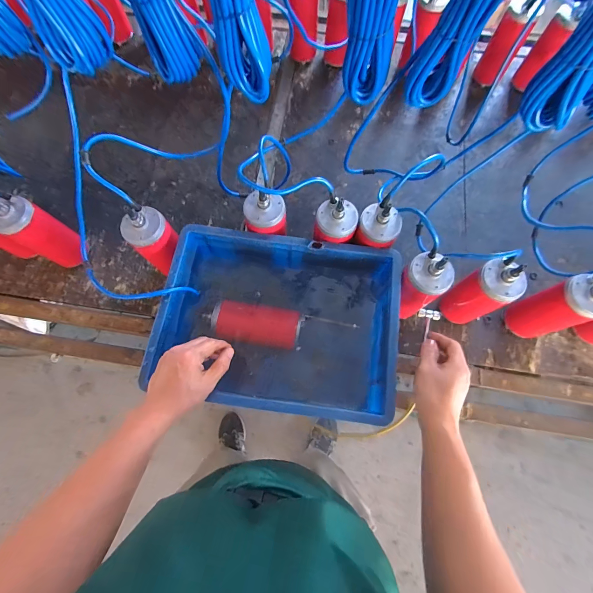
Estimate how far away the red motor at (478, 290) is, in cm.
57.6
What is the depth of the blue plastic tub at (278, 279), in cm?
56.4
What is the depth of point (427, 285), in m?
0.54
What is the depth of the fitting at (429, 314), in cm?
64.4
